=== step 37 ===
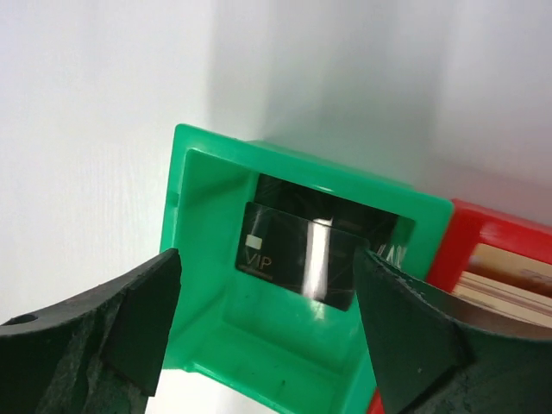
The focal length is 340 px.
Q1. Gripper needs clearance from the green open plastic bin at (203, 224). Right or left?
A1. right

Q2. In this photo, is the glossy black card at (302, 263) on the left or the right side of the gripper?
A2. right

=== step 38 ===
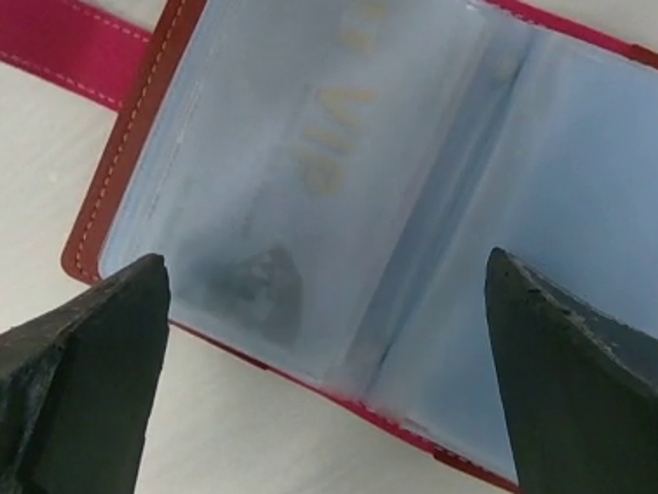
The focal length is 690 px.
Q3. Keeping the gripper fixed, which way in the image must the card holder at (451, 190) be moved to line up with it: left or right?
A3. left

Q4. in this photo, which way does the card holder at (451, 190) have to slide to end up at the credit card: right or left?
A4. left

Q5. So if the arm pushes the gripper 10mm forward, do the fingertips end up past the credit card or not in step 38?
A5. no

